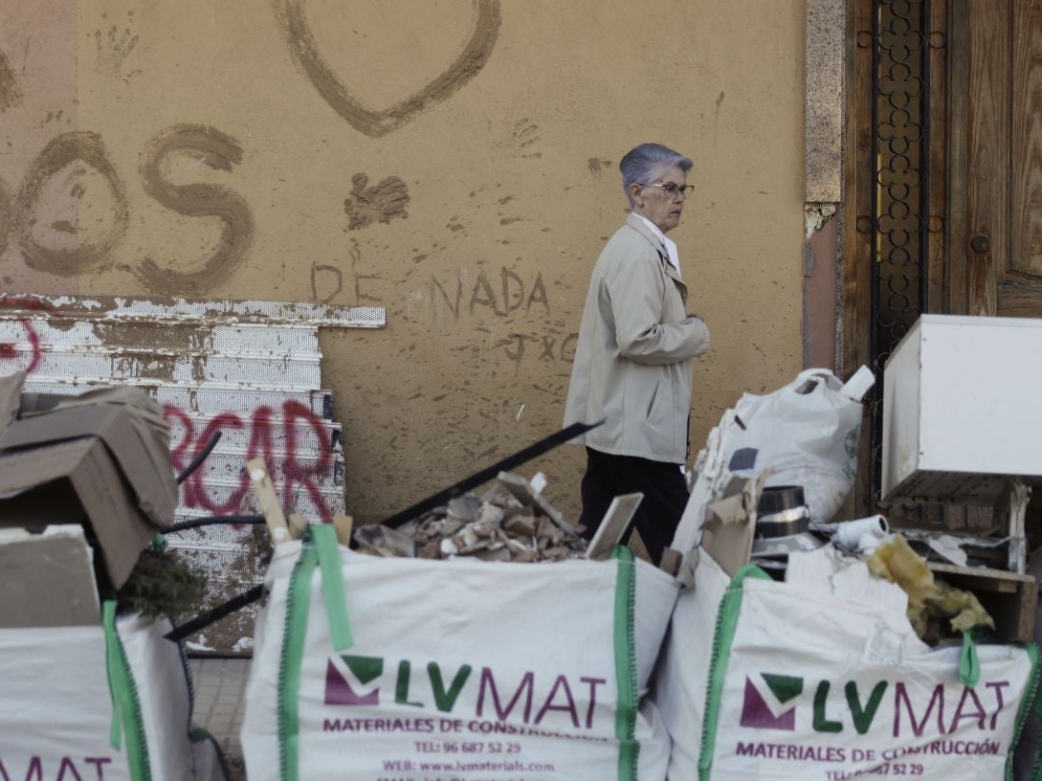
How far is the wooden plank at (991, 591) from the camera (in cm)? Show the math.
Edges: (935, 577), (1035, 577)
Physical size ≈ 20.7 cm
Size in pixels = 1035 - 935 = 100 px
Focal length ≈ 1690 px
Depth = focal length × physical size / size in pixels = 1690 × 20.7 / 100 = 349.8 cm
